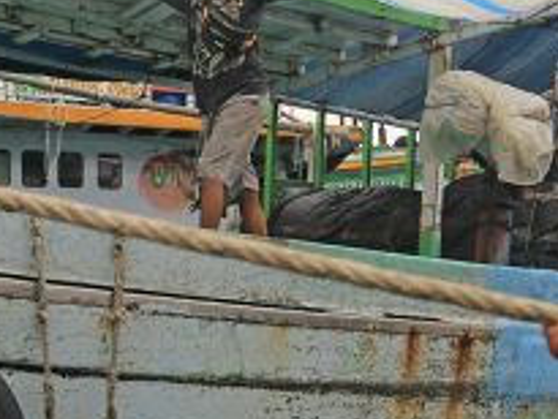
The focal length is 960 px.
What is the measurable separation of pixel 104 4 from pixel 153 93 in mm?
4477

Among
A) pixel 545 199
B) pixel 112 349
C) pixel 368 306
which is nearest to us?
pixel 112 349

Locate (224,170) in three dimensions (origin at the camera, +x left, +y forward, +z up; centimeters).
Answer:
(26, 455, 19)

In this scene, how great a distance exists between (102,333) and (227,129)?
1454 millimetres

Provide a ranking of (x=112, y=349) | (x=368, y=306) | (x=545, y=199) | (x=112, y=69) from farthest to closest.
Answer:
(x=112, y=69) > (x=545, y=199) > (x=368, y=306) > (x=112, y=349)

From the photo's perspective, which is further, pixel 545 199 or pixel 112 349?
pixel 545 199

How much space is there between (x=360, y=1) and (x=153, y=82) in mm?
2300

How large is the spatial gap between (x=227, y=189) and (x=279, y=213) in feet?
10.8

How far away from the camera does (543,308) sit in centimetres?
161

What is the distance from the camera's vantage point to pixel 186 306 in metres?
3.60

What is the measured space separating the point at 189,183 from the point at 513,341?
18.5 ft

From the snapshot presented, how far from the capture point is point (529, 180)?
5.38 metres

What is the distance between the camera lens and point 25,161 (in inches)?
370

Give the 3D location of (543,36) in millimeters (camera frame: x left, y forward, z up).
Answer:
(-1978, 7259, 1295)

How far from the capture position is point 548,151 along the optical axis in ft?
17.6

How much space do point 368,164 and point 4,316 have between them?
18.4 ft

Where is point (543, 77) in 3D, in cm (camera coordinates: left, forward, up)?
(-225, 826, 113)

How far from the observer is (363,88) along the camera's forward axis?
810cm

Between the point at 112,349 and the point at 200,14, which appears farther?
the point at 200,14

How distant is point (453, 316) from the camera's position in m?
4.38

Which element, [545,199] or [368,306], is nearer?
[368,306]

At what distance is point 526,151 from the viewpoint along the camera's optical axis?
5.30 m

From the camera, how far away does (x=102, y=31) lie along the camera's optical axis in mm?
6909
